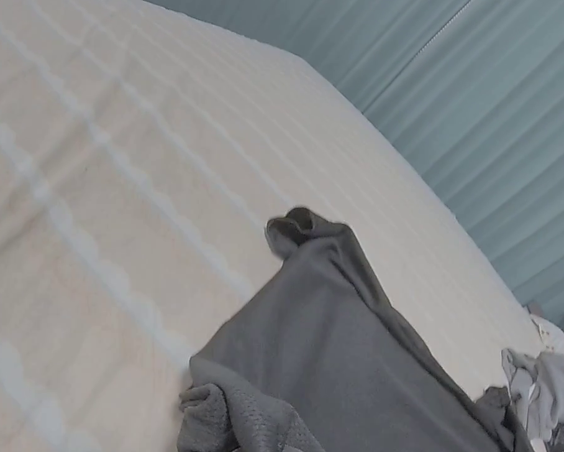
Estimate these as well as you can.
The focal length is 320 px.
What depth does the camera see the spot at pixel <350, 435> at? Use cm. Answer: 19.3
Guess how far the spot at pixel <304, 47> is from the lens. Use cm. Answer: 158.9
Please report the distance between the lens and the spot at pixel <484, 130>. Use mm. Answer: 1354
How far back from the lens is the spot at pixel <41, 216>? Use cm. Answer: 16.6
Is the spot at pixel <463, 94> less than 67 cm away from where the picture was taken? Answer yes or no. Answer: no
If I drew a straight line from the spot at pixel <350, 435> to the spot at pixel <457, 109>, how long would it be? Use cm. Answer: 157.4
